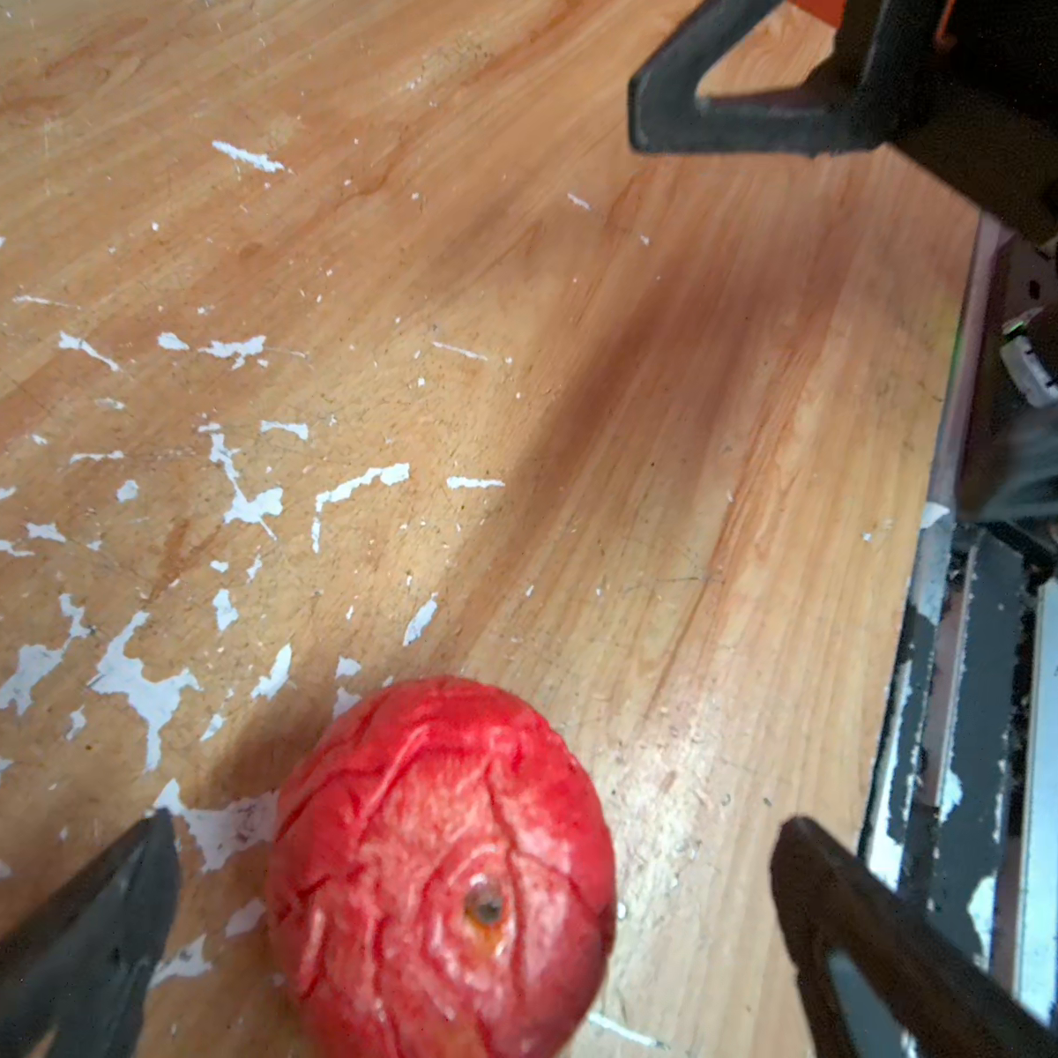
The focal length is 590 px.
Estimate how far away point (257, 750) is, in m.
0.147
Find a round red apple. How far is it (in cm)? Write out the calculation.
Pixel: (443, 872)
Endpoints: (269, 868), (614, 868)
Apparent size = 614 - 269 = 345 px
Real size ≈ 5.8 cm
Depth = focal length × real size / apparent size = 590 × 5.8 / 345 = 9.9 cm
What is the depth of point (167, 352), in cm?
19.0
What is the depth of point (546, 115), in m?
0.290
